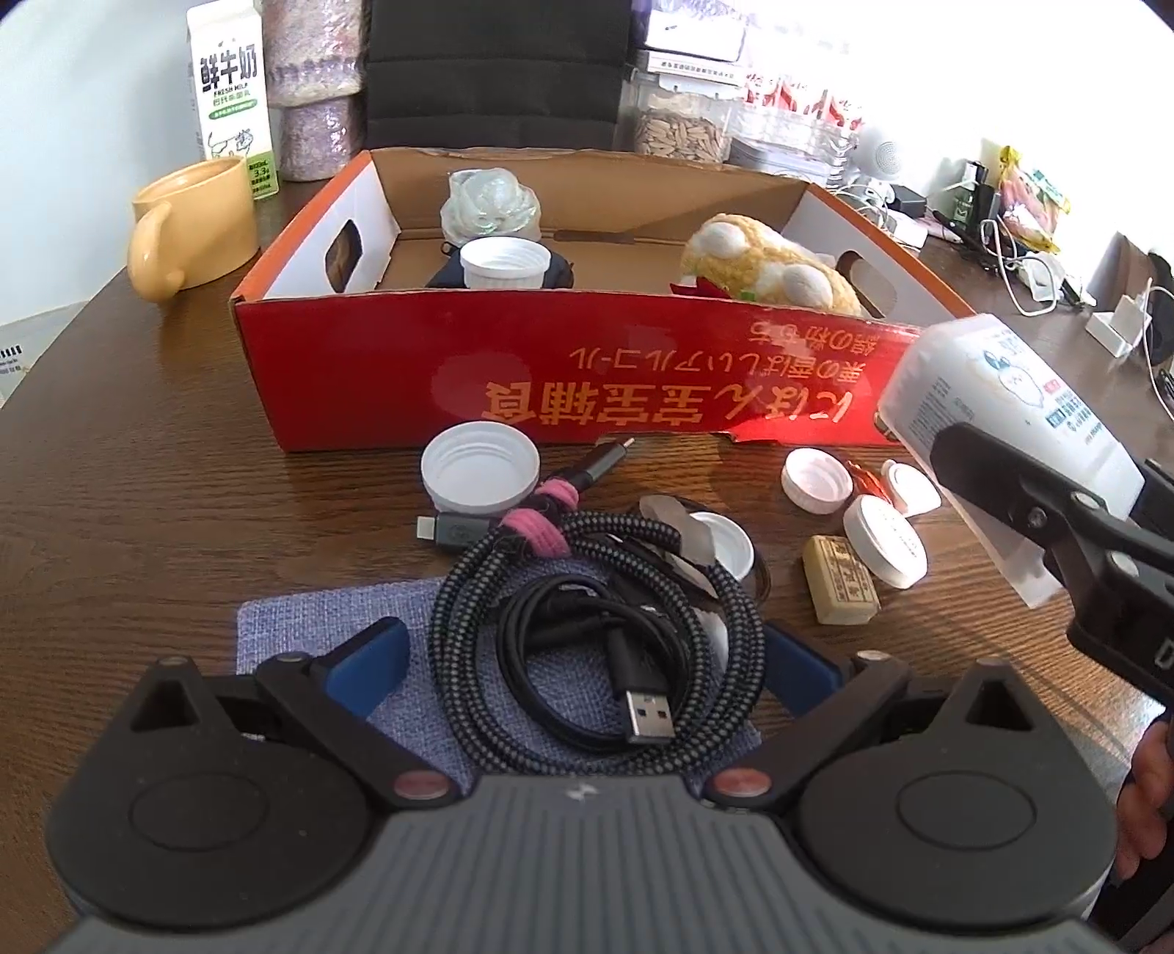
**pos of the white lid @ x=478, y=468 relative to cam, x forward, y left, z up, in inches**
(7.4, 1.4, 0.3)

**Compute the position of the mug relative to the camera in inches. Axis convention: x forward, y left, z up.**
(10.4, 10.3, 7.2)

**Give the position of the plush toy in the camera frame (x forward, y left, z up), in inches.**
(9.5, -2.9, 4.5)

